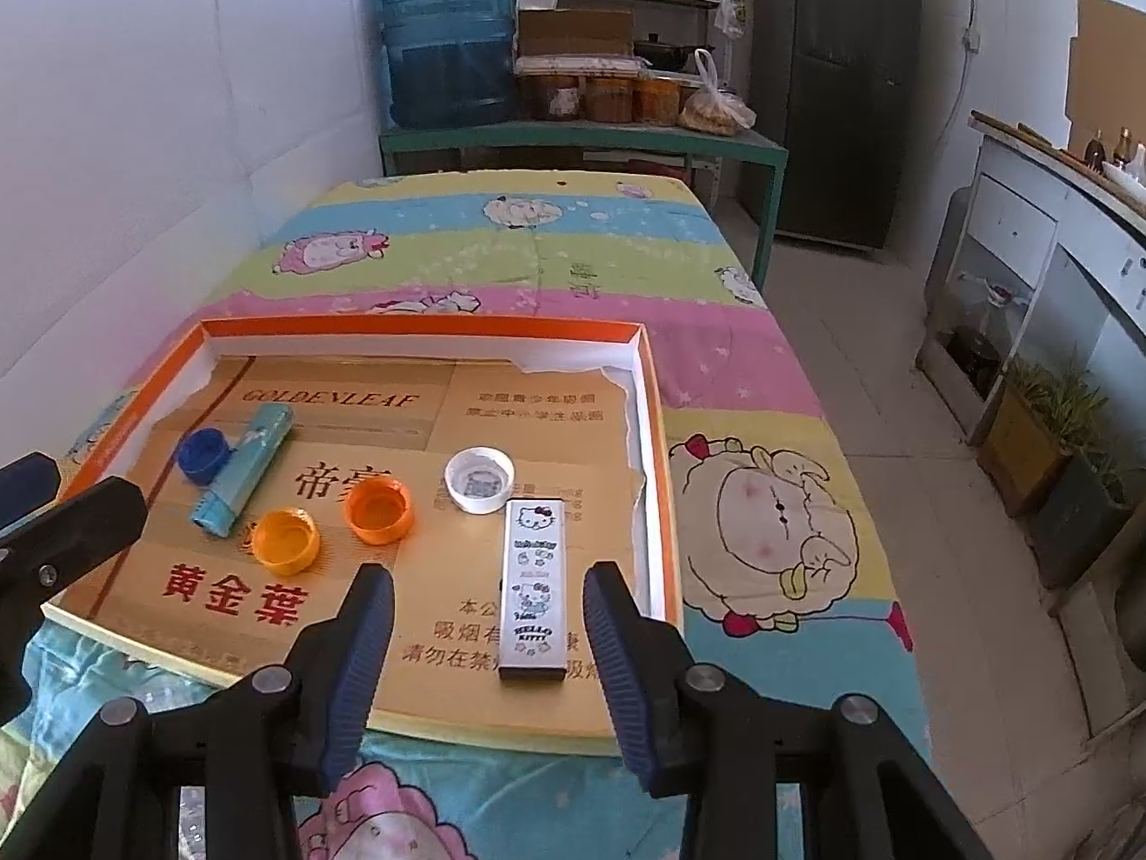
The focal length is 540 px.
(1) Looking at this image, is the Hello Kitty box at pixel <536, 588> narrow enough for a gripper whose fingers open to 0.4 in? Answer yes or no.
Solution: No.
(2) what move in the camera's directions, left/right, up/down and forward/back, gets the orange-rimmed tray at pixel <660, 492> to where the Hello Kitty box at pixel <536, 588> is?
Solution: 2 in left / 1 in down / 1 in back.
